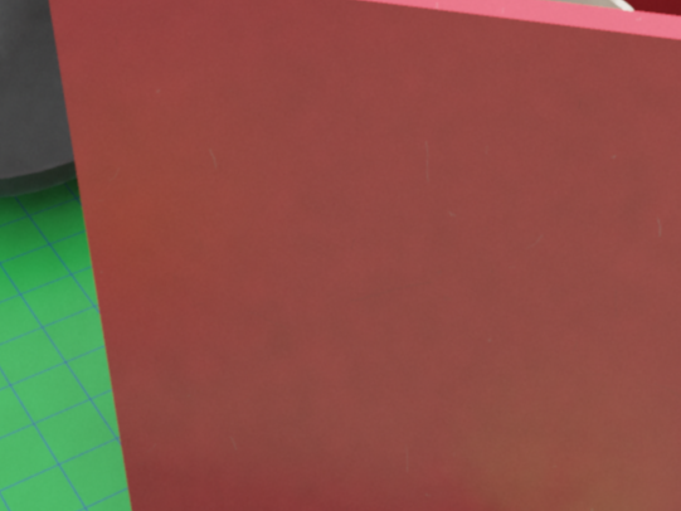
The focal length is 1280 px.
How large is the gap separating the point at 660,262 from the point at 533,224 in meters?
0.032

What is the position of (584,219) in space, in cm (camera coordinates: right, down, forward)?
(5.9, -0.9, 31.0)

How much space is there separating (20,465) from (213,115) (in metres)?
0.205

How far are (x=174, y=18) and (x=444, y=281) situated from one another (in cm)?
9.7

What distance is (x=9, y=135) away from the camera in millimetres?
612

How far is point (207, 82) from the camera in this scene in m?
0.310

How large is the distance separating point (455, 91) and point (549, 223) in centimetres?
4.3

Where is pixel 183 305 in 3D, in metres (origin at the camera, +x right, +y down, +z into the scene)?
(-0.045, 0.014, 0.363)

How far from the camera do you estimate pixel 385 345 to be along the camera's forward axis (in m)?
0.354

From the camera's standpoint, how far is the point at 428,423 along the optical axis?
37.1 centimetres

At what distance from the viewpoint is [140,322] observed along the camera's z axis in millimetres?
373

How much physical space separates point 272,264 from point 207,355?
0.150 feet

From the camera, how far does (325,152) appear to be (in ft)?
1.036

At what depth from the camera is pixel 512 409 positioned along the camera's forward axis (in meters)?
0.359

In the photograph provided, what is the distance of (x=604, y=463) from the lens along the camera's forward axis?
364 millimetres

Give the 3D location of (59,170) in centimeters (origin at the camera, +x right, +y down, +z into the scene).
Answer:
(-12.1, -3.7, 54.5)

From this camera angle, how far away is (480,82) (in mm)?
292
